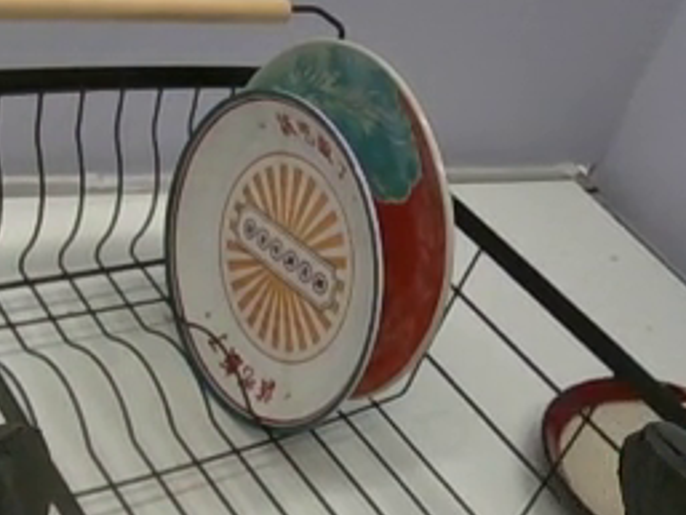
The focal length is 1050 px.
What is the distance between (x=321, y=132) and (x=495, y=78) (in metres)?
0.439

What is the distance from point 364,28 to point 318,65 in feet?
0.823

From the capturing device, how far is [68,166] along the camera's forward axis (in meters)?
0.791

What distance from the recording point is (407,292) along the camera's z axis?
0.562m

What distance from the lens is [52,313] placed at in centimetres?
67.2

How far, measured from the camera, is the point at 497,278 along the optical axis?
2.865 feet

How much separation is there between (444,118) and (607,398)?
34.0 cm

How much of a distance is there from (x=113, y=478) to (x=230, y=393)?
100 mm

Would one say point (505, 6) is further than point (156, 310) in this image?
Yes

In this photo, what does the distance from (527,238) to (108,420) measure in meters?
0.468

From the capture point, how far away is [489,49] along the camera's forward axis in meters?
0.940

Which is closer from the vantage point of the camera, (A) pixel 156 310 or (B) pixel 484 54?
(A) pixel 156 310

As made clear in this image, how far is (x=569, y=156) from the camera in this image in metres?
1.095

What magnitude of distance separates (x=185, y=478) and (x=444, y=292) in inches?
7.13

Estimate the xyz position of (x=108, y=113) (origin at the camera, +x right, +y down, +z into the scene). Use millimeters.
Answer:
(-171, -104, 776)

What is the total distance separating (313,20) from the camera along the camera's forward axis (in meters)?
0.822

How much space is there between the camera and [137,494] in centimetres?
56.6

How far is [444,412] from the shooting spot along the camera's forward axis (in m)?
0.705

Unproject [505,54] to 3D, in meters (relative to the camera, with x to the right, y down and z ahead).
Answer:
(0.148, -0.182, 0.954)

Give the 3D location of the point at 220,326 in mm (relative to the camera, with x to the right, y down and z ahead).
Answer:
(-77, 44, 661)
